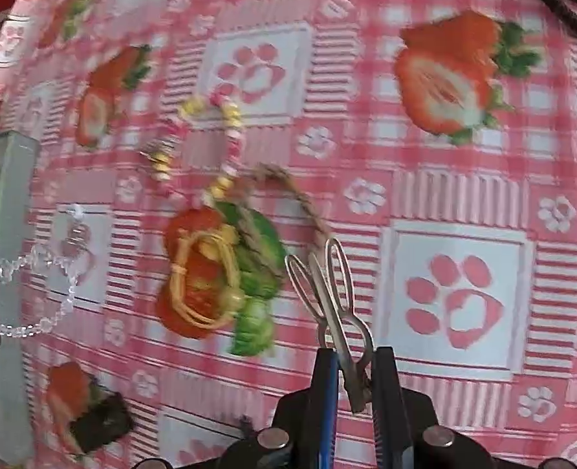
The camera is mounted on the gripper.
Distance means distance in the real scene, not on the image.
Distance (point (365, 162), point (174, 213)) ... 118 millimetres
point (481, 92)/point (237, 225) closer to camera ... point (481, 92)
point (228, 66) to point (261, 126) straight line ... 55 millimetres
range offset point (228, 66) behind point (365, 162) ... 41 millimetres
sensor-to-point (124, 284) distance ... 248 millimetres
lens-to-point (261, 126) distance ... 227 millimetres
